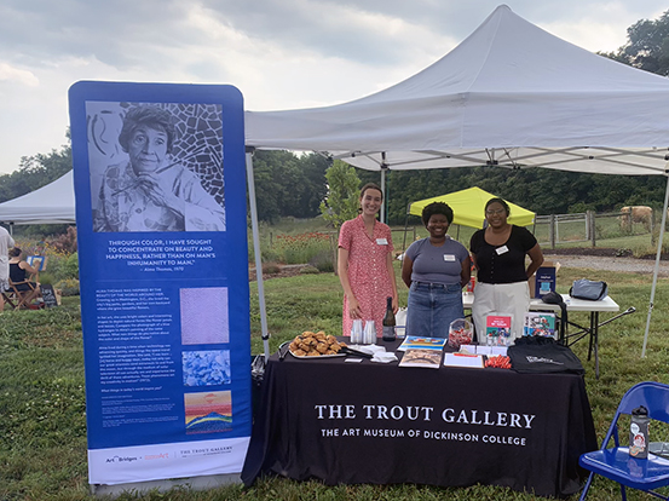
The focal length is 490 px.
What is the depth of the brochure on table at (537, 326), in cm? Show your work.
Opposite edges: (524, 325), (555, 325)
Actual size ≈ 20.7 cm
Size in the image = 555 - 524 = 31 px
Distance from the camera = focal length × actual size / size in the image = 490 × 20.7 / 31 = 327.2 cm
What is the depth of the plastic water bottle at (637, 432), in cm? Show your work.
Opposite edges: (640, 405), (638, 458)
Actual size ≈ 25.1 cm
Size in the image = √((640 - 638)² + (458 - 405)²) = 53 px
Distance from the camera = focal length × actual size / size in the image = 490 × 25.1 / 53 = 232.1 cm
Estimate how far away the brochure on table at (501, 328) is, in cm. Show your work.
Opposite edges: (499, 314), (499, 346)
Actual size ≈ 20.0 cm
Size in the image = 346 - 314 = 32 px
Distance from the camera = focal length × actual size / size in the image = 490 × 20.0 / 32 = 306.2 cm
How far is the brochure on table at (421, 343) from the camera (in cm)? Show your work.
Opposite edges: (400, 344), (446, 343)
Actual size ≈ 28.6 cm
Size in the image = √((446 - 400)² + (344 - 343)²) = 46 px
Distance from the camera = focal length × actual size / size in the image = 490 × 28.6 / 46 = 304.7 cm
